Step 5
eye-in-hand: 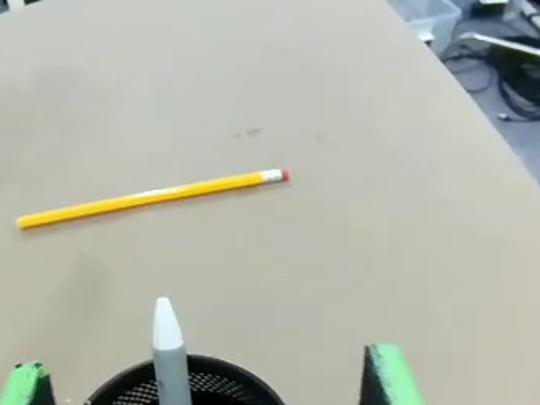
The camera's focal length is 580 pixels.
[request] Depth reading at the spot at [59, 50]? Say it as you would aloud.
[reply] Fifty-two centimetres.
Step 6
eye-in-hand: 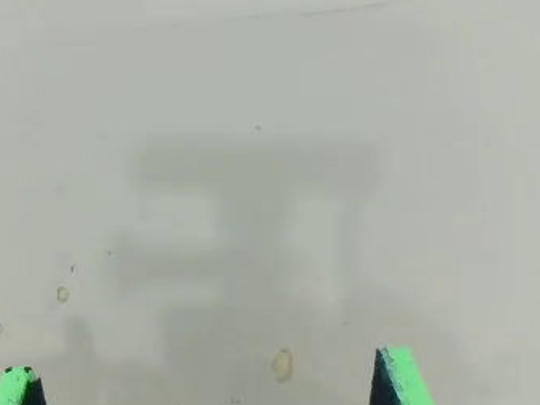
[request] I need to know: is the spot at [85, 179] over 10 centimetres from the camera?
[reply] Yes.
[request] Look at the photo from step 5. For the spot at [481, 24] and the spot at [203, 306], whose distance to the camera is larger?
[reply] The spot at [481, 24].
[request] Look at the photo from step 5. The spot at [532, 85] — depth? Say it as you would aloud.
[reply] One hundred seventy-three centimetres.
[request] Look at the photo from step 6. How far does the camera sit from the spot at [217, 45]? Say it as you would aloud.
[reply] Nineteen centimetres.
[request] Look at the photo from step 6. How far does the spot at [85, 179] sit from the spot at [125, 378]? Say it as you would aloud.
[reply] Seven centimetres.
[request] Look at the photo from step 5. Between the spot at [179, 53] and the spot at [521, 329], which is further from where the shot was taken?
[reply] The spot at [179, 53].
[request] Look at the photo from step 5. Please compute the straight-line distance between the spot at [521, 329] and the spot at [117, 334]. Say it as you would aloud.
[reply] Twenty-three centimetres.
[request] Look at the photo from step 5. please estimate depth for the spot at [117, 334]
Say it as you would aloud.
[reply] Thirty-one centimetres.
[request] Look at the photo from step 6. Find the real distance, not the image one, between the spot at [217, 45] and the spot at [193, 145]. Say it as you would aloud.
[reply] Four centimetres.
